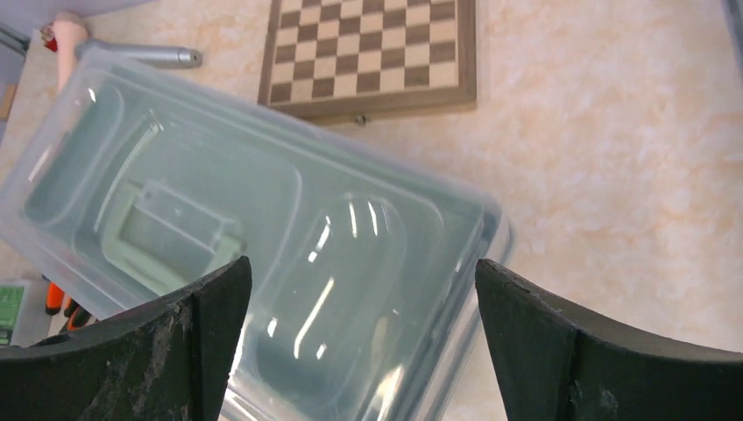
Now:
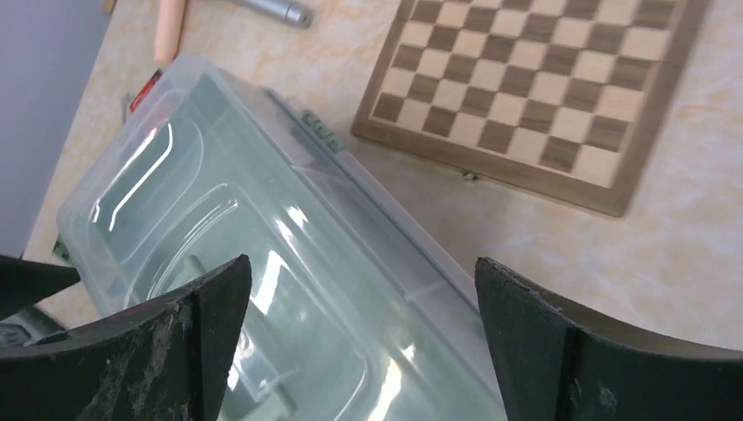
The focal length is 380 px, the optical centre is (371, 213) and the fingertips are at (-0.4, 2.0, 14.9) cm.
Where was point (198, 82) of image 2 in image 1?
[112, 67]
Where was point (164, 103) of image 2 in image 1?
[85, 82]
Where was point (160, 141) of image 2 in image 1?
[84, 108]
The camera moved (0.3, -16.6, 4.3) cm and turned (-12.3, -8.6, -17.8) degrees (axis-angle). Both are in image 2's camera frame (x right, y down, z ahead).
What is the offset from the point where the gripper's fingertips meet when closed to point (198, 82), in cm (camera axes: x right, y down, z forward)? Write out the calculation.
Same point in image 1: (112, 67)
Lens distortion: small
Without the rotation = (112, 67) rotated by (12.3, 8.6, 17.8) degrees = (231, -90)
Parallax in y = -90 - 82 = -172 px
Pixels from centre = -90 - 213 = -303 px
Depth = (focal length · move down - pixels from centre · move ahead) / parallax = (380 · (-16.6) - (-303) · 4.3) / (-172) = (-6308 - (-1302.9)) / (-172) = -5005.1 / (-172) = 29.1 cm
Right of the camera ≈ -13.4 cm
Down from the camera ≈ -10.1 cm
Offset = (right, down, depth) - fingertips = (-13.4, -10.1, 29.1) - (-0.4, 2.0, 14.9) = (-13.0, -12.1, 14.2) cm
Would closing now pinch that exact spot? no
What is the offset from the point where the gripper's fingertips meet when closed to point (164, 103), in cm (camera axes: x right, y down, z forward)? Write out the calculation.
Same point in image 1: (85, 82)
Lens distortion: small
Without the rotation = (85, 82) rotated by (12.3, 8.6, 17.8) degrees = (202, -79)
Parallax in y = -79 - 103 = -182 px
Pixels from centre = -79 - 213 = -292 px
Depth = (focal length · move down - pixels from centre · move ahead) / parallax = (380 · (-16.6) - (-292) · 4.3) / (-182) = (-6308 - (-1255.6)) / (-182) = -5052.4 / (-182) = 27.8 cm
Right of the camera ≈ -15.4 cm
Down from the camera ≈ -8.0 cm
Offset = (right, down, depth) - fingertips = (-15.4, -8.0, 27.8) - (-0.4, 2.0, 14.9) = (-15.0, -10.0, 12.9) cm
Would closing now pinch that exact spot? no
